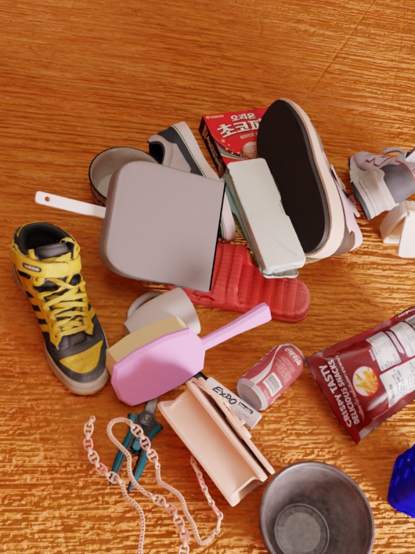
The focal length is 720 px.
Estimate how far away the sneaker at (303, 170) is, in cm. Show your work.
Edges: (271, 104), (341, 254)
True span across the view ≈ 26.5 cm
Apparent span = √((341 − 271)² + (254 − 104)²) = 166 px
Distance from the camera = focal length × true span / apparent span = 720 × 26.5 / 166 = 114.9 cm
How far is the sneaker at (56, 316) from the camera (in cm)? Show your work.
Edges: (34, 221), (86, 394)
True span across the view ≈ 23.6 cm
Apparent span = √((86 − 34)² + (394 − 221)²) = 181 px
Distance from the camera = focal length × true span / apparent span = 720 × 23.6 / 181 = 93.9 cm
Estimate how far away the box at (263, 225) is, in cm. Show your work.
Edges: (238, 161), (287, 277)
True span across the view ≈ 19.0 cm
Apparent span = √((287 − 238)² + (277 − 161)²) = 126 px
Distance from the camera = focal length × true span / apparent span = 720 × 19.0 / 126 = 108.6 cm
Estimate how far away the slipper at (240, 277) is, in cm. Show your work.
Edges: (184, 290), (307, 315)
True span across the view ≈ 18.5 cm
Apparent span = √((307 − 184)² + (315 − 290)²) = 126 px
Distance from the camera = focal length × true span / apparent span = 720 × 18.5 / 126 = 105.7 cm
